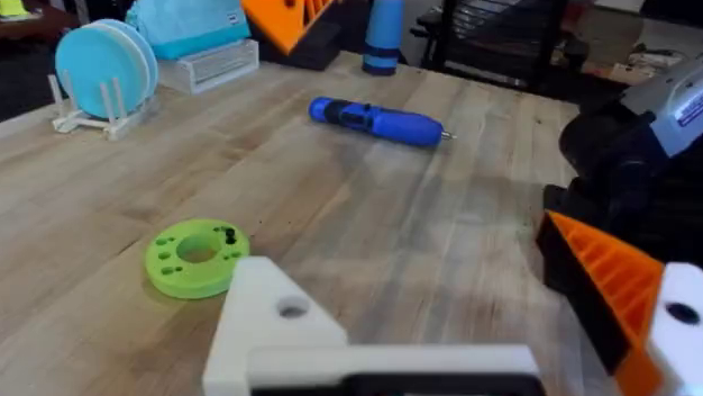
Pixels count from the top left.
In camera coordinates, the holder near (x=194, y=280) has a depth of 0.343 metres.
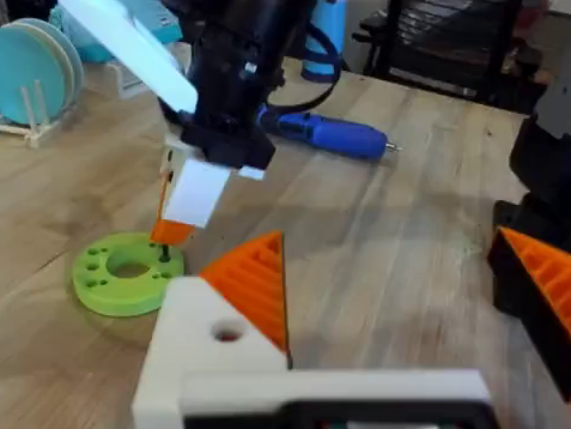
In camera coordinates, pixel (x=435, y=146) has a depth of 0.692 metres.
